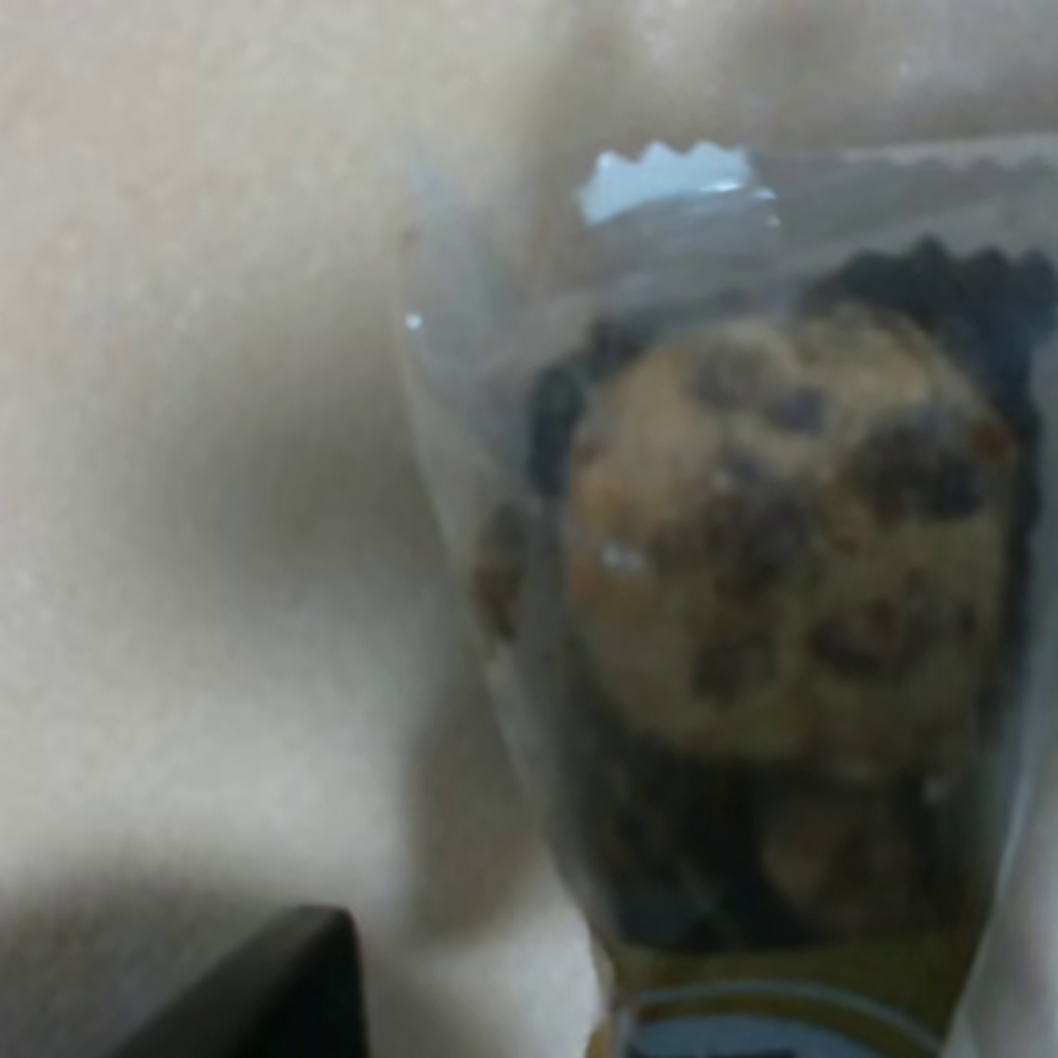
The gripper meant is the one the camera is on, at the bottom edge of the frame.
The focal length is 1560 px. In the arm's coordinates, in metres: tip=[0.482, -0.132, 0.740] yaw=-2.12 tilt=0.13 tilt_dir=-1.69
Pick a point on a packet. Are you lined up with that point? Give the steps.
Packet: pixel (785, 672)
Where the gripper would land: (777, 950)
Error right in the picture ≈ -0.004 m
Error up in the picture ≈ 0.036 m
Picture right, in the arm's axes = (cos(yaw), sin(yaw)) = (cos(-2.12), sin(-2.12)) = (-0.522, -0.853)
Picture up, in the arm's axes = (-sin(yaw), cos(yaw)) = (0.853, -0.522)
Move = error right × picture right + error up × picture up = -0.004 × (-0.522, -0.853) + 0.036 × (0.853, -0.522) = (0.033, -0.015) m
Target = tip + move = (0.482, -0.132) + (0.033, -0.015) = (0.515, -0.147) m
Distance to move = √(0.033² + (-0.015)²) = 0.036 m
Lined up (within 0.02 m)? 0.036 ≥ 0.02, so no
